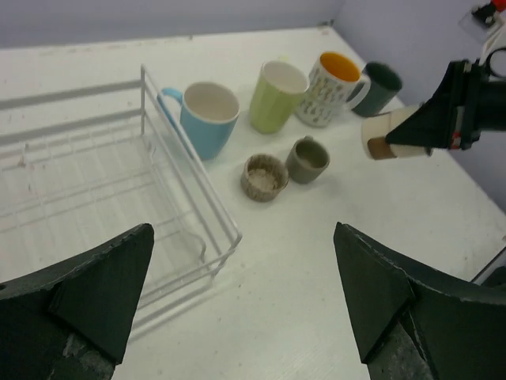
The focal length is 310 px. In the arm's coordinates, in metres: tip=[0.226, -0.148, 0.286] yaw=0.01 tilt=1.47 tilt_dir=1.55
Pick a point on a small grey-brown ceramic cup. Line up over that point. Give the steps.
Small grey-brown ceramic cup: pixel (306, 172)
Going straight down, the gripper lands at: (181, 344)
Offset right in the image ≈ 0.162 m
Offset up in the image ≈ 0.253 m
Image right, in the arm's axes = (cos(yaw), sin(yaw)) = (cos(0.01), sin(0.01)) = (1.000, 0.010)
Image up, in the arm's axes = (-sin(yaw), cos(yaw)) = (-0.010, 1.000)
Move = offset right * image right + offset up * image up = 0.162 * (1.000, 0.010) + 0.253 * (-0.010, 1.000) = (0.159, 0.255) m
Target = tip + move = (0.226, -0.148) + (0.159, 0.255) = (0.385, 0.107) m
Length of the move = sqrt(0.159^2 + 0.255^2) = 0.301 m
Lined up before the move (within 0.02 m)? 0.301 >= 0.02, so no
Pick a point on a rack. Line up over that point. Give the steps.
Rack: pixel (90, 177)
Going straight down, the gripper lands at: (181, 344)
Offset right in the image ≈ -0.154 m
Offset up in the image ≈ 0.204 m
Image right, in the arm's axes = (cos(yaw), sin(yaw)) = (cos(0.01), sin(0.01)) = (1.000, 0.010)
Image up, in the arm's axes = (-sin(yaw), cos(yaw)) = (-0.010, 1.000)
Move = offset right * image right + offset up * image up = -0.154 * (1.000, 0.010) + 0.204 * (-0.010, 1.000) = (-0.156, 0.202) m
Target = tip + move = (0.226, -0.148) + (-0.156, 0.202) = (0.070, 0.054) m
Length of the move = sqrt((-0.156)^2 + 0.202^2) = 0.255 m
Lined up before the move (within 0.02 m)? 0.255 >= 0.02, so no
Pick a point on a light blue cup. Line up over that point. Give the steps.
Light blue cup: pixel (209, 106)
Going straight down, the gripper lands at: (181, 344)
Offset right in the image ≈ -0.009 m, after correcting for the viewing angle (in raw pixels, the point is right of the landing spot)
Offset up in the image ≈ 0.311 m
Image right, in the arm's axes = (cos(yaw), sin(yaw)) = (cos(0.01), sin(0.01)) = (1.000, 0.010)
Image up, in the arm's axes = (-sin(yaw), cos(yaw)) = (-0.010, 1.000)
Move = offset right * image right + offset up * image up = -0.009 * (1.000, 0.010) + 0.311 * (-0.010, 1.000) = (-0.012, 0.311) m
Target = tip + move = (0.226, -0.148) + (-0.012, 0.311) = (0.214, 0.163) m
Length of the move = sqrt((-0.012)^2 + 0.311^2) = 0.311 m
Lined up before the move (within 0.02 m)? 0.311 >= 0.02, so no
